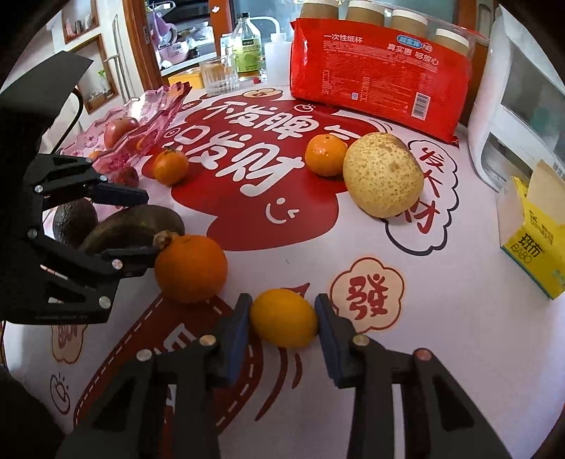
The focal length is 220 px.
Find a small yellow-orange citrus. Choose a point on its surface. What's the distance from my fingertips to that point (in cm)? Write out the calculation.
Where the fingertips would meet: at (285, 302), depth ≈ 12.9 cm
Small yellow-orange citrus: at (283, 316), depth ≈ 10.0 cm
Forward = object depth − fingertip depth = 10.0 − 12.9 = -2.9 cm
Right of the fingertips ≈ -0.1 cm
Down from the fingertips ≈ -0.1 cm
Distance = √(forward² + right² + down²) = √((-2.9)² + (-0.1)² + (-0.1)²) = 2.9 cm
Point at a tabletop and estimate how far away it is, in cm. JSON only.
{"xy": [441, 317], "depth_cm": 11.5}
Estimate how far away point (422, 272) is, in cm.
13.5
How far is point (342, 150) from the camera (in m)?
0.168
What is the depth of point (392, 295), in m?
0.129
